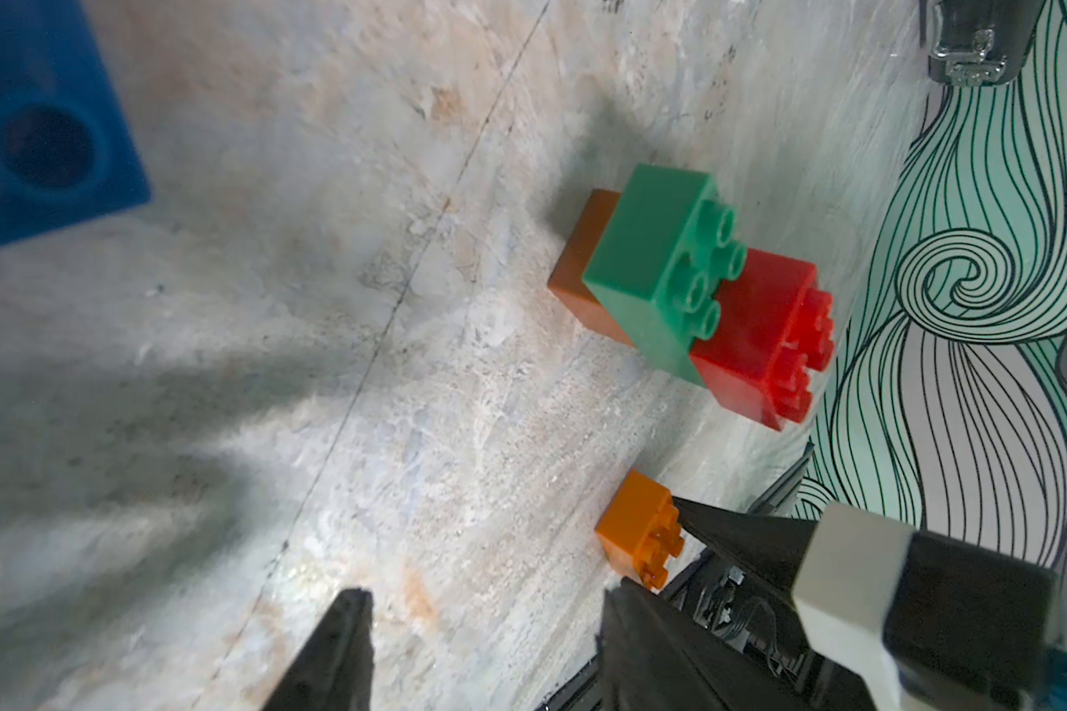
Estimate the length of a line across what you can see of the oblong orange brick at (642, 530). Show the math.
True size ≈ 3.8 cm
Edge pixels: (606, 510), (681, 552)
Size in pixels = √((681 - 606)² + (552 - 510)²) = 86 px
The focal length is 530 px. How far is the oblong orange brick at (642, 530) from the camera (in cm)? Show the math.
Depth = focal length · true size / size in pixels = 530 · 3.8 / 86 = 23.4 cm
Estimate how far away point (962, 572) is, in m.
0.12
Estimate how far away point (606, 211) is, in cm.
15.0
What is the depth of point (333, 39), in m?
0.09
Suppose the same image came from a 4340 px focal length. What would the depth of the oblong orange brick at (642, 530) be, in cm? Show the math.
Depth = focal length · true size / size in pixels = 4340 · 3.8 / 86 = 191.8 cm
